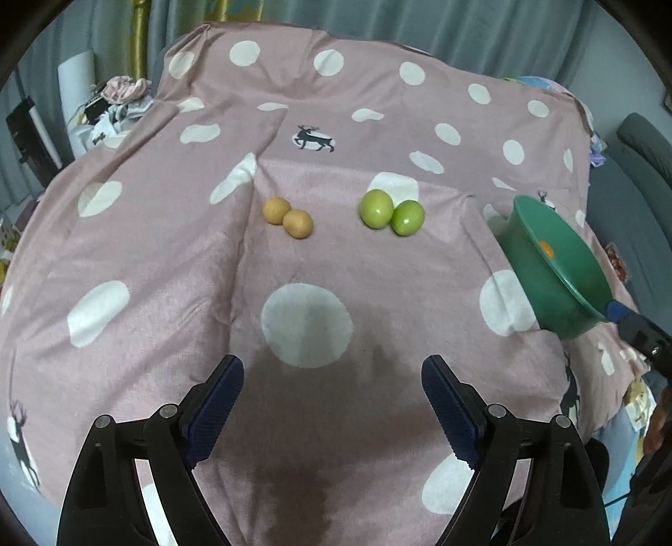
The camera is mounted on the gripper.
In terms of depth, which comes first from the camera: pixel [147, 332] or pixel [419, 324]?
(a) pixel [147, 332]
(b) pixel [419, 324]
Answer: (a) pixel [147, 332]
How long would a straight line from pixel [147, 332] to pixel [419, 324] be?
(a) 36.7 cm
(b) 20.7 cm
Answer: (b) 20.7 cm
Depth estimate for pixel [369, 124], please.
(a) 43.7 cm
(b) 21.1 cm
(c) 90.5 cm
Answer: (a) 43.7 cm
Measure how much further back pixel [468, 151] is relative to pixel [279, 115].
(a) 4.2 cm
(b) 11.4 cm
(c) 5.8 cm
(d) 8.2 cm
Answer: (d) 8.2 cm
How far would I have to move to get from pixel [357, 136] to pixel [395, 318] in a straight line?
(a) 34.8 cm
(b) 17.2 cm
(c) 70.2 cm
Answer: (a) 34.8 cm
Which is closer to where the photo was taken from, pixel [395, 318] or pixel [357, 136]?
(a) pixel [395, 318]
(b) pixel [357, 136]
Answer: (a) pixel [395, 318]
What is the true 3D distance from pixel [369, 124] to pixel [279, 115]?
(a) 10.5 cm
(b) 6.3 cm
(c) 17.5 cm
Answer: (c) 17.5 cm
